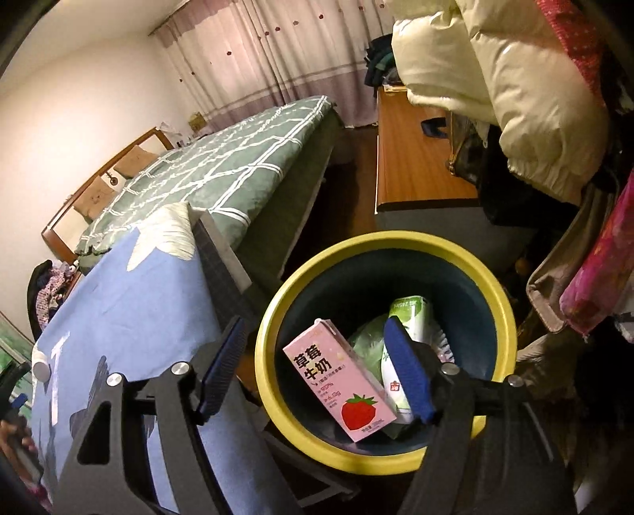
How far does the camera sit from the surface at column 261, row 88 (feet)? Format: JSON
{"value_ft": 7.8}
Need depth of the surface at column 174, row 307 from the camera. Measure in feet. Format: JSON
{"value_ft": 0.7}
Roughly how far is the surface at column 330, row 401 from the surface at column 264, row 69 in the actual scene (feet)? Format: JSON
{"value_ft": 10.3}
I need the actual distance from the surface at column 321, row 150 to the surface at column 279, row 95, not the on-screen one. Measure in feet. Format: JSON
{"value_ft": 5.5}
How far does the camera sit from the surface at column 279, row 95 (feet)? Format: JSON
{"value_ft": 7.9}
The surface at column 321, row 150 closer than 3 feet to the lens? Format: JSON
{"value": false}
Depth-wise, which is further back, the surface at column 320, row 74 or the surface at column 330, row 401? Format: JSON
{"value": "surface at column 320, row 74"}
